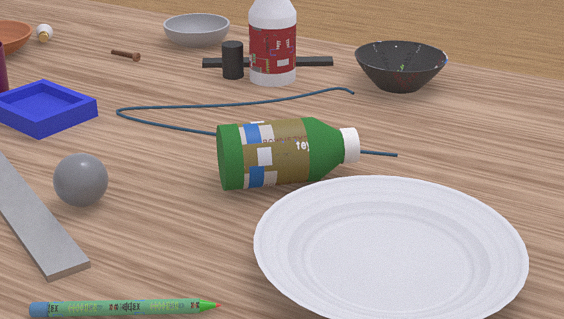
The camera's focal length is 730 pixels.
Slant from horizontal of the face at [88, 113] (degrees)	90
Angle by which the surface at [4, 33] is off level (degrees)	42
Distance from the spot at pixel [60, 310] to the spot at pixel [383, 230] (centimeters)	23.6
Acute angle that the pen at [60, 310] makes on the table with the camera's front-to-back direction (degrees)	88
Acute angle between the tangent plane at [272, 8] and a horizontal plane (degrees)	59
